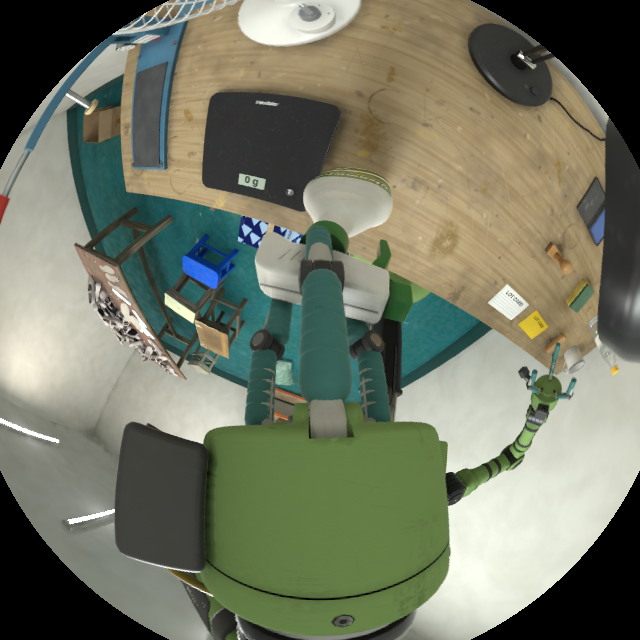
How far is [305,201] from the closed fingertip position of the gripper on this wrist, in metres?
0.13

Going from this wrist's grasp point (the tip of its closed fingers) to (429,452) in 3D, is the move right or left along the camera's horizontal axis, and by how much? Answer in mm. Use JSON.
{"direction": "right", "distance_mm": 28}

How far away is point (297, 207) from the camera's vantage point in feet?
1.23

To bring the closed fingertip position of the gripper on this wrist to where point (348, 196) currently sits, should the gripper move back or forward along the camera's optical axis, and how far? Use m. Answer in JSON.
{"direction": "forward", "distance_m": 0.042}

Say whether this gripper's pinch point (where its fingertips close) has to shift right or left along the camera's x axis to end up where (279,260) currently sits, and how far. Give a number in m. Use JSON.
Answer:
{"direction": "left", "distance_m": 0.020}

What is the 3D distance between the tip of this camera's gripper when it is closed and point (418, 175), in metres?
0.33

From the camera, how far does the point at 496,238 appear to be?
311 mm

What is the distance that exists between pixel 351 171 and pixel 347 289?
0.719 ft

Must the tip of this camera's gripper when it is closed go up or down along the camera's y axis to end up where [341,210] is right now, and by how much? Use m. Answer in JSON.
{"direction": "up", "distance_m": 0.065}

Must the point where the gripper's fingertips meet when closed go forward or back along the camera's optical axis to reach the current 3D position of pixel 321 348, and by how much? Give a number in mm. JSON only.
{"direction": "back", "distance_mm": 76}

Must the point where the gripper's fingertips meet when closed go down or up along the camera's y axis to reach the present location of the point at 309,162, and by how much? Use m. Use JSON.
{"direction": "up", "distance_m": 0.249}

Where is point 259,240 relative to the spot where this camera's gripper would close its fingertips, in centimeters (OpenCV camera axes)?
(-40.4, -50.9, 119.3)

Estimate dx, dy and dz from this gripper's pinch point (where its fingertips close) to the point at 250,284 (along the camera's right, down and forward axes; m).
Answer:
(-0.607, -0.287, 1.653)

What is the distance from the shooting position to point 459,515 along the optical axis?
756 millimetres

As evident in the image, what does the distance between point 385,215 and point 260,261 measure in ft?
0.52

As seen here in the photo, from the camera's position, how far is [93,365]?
2128 millimetres

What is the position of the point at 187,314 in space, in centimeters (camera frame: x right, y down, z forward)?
(-105.1, -4.4, 146.5)

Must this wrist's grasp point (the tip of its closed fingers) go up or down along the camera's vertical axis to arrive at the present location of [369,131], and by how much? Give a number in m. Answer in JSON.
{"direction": "up", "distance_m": 0.286}

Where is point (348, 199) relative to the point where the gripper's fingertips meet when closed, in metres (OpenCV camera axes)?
(0.027, -0.082, 0.037)

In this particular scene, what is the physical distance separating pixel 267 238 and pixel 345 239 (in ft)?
0.17
